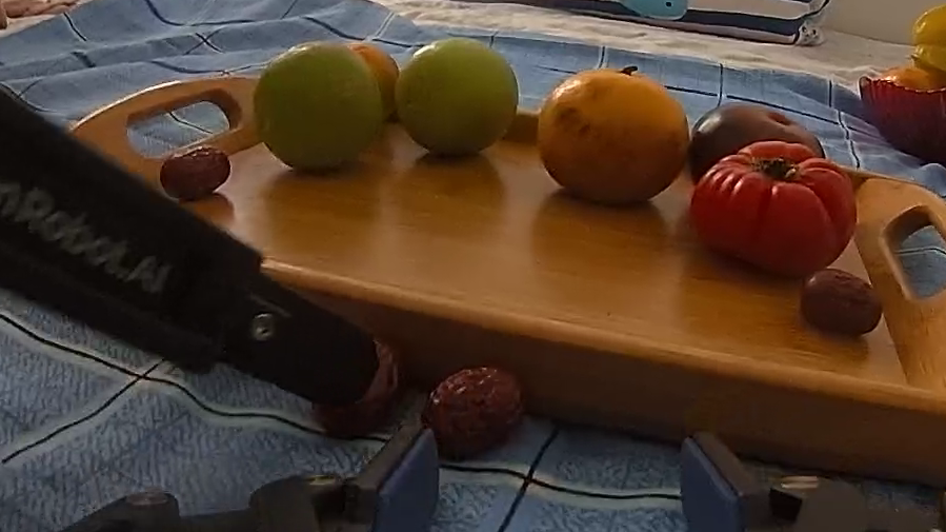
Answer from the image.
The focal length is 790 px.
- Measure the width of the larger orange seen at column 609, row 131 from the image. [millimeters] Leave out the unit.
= 64
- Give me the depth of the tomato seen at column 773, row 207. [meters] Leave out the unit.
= 0.27
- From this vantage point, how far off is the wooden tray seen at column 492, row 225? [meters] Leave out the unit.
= 0.30
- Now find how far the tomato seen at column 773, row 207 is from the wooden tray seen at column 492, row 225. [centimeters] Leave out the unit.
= 11
